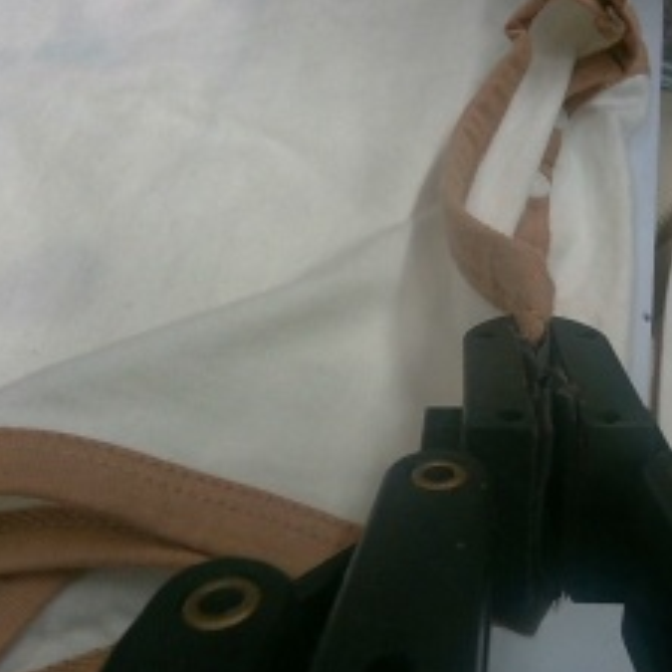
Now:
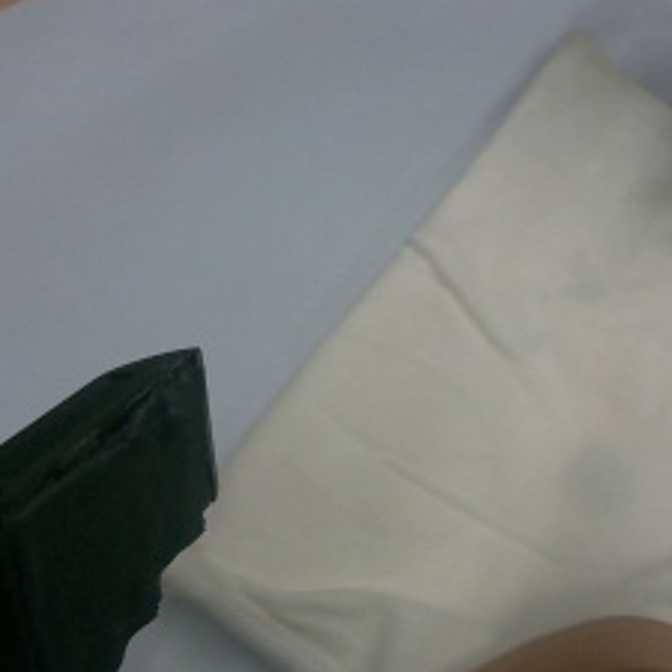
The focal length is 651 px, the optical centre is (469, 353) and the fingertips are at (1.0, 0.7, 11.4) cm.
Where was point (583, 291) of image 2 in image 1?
[72, 49]
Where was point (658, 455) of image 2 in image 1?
[143, 239]
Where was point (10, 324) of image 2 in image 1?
out of view
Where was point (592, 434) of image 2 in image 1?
[50, 224]
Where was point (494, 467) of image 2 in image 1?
out of view
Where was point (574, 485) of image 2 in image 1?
[8, 292]
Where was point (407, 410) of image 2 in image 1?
out of view
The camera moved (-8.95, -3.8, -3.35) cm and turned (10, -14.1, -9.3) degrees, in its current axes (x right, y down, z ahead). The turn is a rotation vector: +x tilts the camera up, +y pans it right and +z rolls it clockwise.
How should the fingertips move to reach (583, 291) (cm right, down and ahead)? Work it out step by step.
In image 1: (72, 49)
Lens distortion: small
With the camera's turn undone = (72, 49) rotated by (-10, 14.1, 9.3) degrees = (319, 162)
Disparity in x = 319 - 583 = -264 px
Pixels from centre = 319 - 469 = -150 px
Depth = (focal length * move right - pixels from centre * move ahead) / disparity = (651 * (-8.95) - (-150) * (-3.35)) / (-264) = (-5826.45 - 502.5) / (-264) = -6328.95 / (-264) = 24.0 cm
Right of the camera = (x - centre x) * depth / focal length = (583 - 469) * 24.0 / 651 = 4.2 cm
Down from the camera = (y - centre y) * depth / focal length = (291 - 353) * 24.0 / 651 = -2.3 cm
Offset = (right, down, depth) - fingertips = (4.2, -2.3, 24.0) - (1.0, 0.7, 11.4) = (3.2, -3.0, 12.6) cm
Between the fingers? no
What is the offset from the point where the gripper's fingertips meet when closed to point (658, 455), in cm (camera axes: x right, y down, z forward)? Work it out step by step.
In image 1: (143, 239)
Lens distortion: small
With the camera's turn undone = (143, 239) rotated by (-10, 14.1, 9.3) degrees = (340, 325)
Disparity in x = 340 - 658 = -318 px
Pixels from centre = 340 - 469 = -129 px
Depth = (focal length * move right - pixels from centre * move ahead) / disparity = (651 * (-8.95) - (-129) * (-3.35)) / (-318) = (-5826.45 - 432.15) / (-318) = -6258.6 / (-318) = 19.7 cm
Right of the camera = (x - centre x) * depth / focal length = (658 - 469) * 19.7 / 651 = 5.7 cm
Down from the camera = (y - centre y) * depth / focal length = (455 - 353) * 19.7 / 651 = 3.1 cm
Offset = (right, down, depth) - fingertips = (5.7, 3.1, 19.7) - (1.0, 0.7, 11.4) = (4.7, 2.4, 8.3) cm
Between the fingers? no
